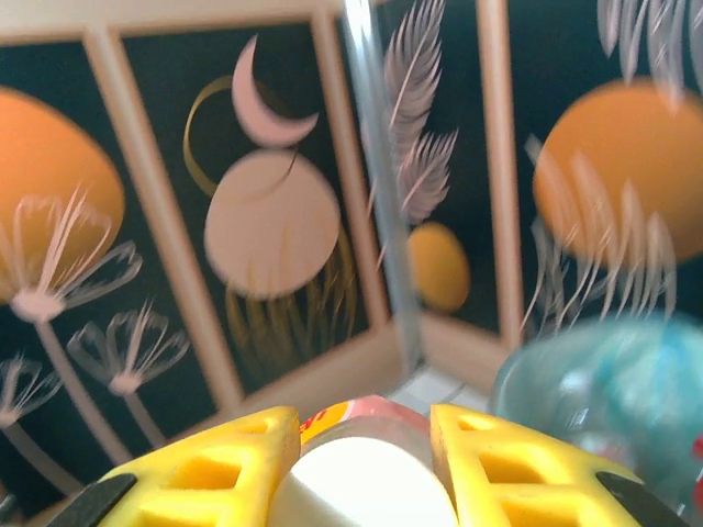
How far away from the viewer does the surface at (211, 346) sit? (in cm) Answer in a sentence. The distance from the camera to the surface at (211, 346) is 73.6 centimetres.
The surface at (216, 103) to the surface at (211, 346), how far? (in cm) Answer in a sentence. The real-world distance between the surface at (216, 103) and the surface at (211, 346) is approximately 39.3 centimetres.
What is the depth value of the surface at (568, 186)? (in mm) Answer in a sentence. The surface at (568, 186) lies at roughly 589 millimetres from the camera.
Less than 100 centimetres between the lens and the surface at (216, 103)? yep
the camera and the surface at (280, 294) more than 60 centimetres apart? yep
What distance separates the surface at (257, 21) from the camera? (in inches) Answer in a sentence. Along the camera's viewing axis, the surface at (257, 21) is 26.5 inches out.
